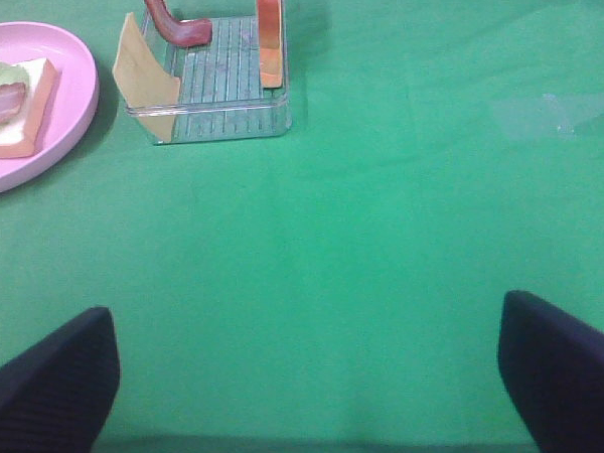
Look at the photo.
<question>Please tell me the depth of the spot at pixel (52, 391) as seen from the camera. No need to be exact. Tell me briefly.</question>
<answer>The spot at pixel (52, 391) is at a depth of 9 centimeters.</answer>
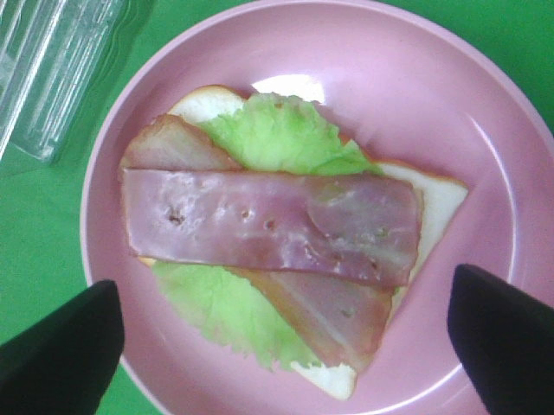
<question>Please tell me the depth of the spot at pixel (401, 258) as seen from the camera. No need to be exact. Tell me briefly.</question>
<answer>The spot at pixel (401, 258) is at a depth of 17 centimeters.</answer>
